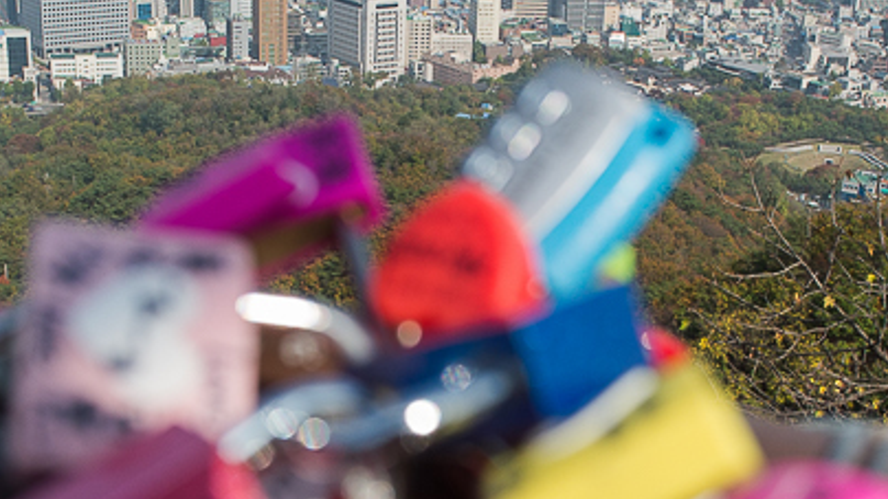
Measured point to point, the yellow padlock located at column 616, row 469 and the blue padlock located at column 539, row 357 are 0.02m apart.
